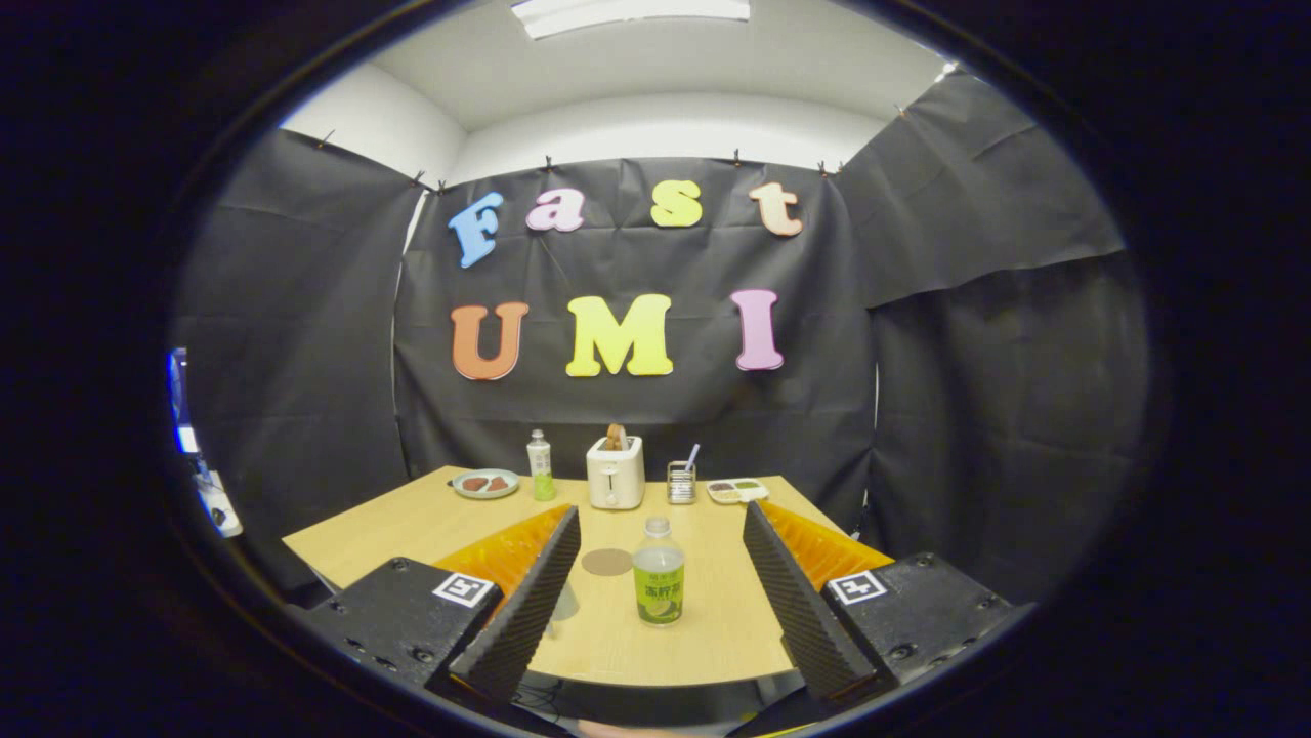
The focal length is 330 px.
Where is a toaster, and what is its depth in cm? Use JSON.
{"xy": [616, 472], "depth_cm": 70.8}
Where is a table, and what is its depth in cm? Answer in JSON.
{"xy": [410, 523], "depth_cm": 48.2}
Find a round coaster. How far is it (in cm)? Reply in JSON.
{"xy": [606, 562], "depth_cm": 48.2}
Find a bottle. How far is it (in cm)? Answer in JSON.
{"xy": [659, 584], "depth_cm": 29.5}
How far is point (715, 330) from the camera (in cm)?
104.2
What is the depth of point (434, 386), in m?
0.99
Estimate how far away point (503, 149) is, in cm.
114.9
